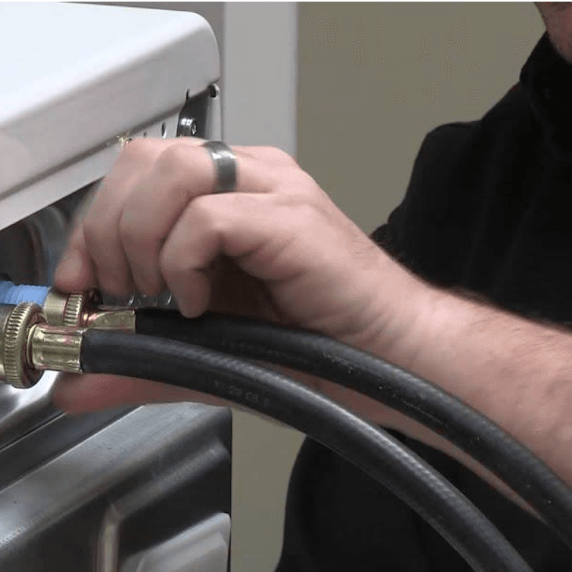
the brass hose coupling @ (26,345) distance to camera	79.1 centimeters
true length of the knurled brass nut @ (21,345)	2.9 centimeters
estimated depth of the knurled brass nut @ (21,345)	78.7 centimeters
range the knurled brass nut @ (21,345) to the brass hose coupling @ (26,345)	0.5 centimeters
